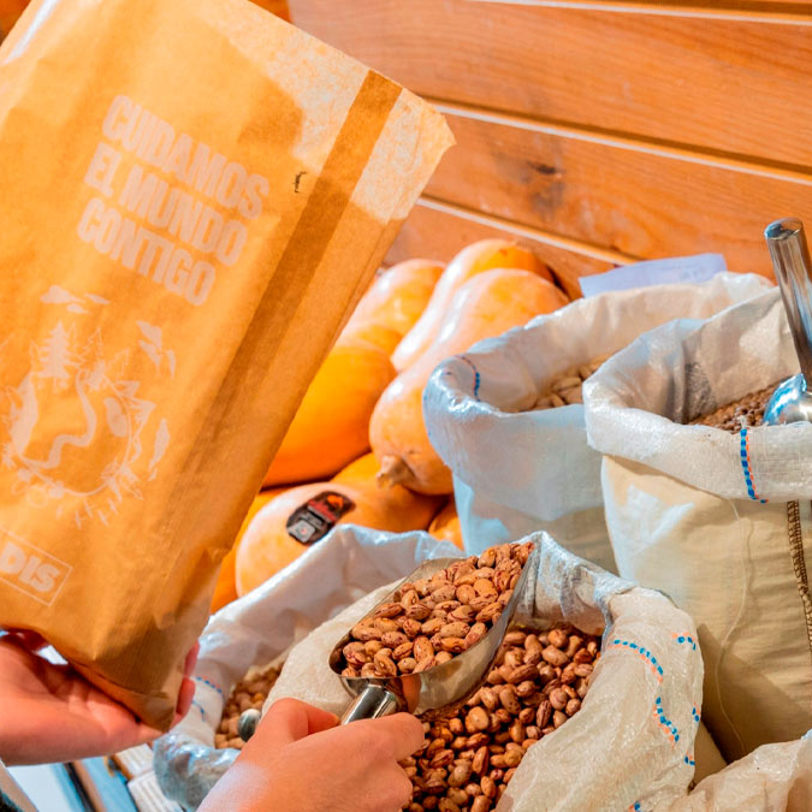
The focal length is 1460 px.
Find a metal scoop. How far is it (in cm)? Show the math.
Location: (424, 681)
Edge pixels: (242, 739), (537, 562)
Size in pixels = sqrt((537 - 242)**2 + (739 - 562)**2) = 344 px
Real size ~ 21.1 cm
Distance = focal length * real size / size in pixels = 1460 * 21.1 / 344 = 89.6 cm
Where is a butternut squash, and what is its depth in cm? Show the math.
Location: (456, 336)
Edge pixels: (380, 482), (519, 272)
Size in pixels = sqrt((519 - 380)**2 + (482 - 272)**2) = 252 px
Real size ~ 23.4 cm
Distance = focal length * real size / size in pixels = 1460 * 23.4 / 252 = 135.6 cm
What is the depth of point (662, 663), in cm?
88.6
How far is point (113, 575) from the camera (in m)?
0.83
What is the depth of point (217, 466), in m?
0.85
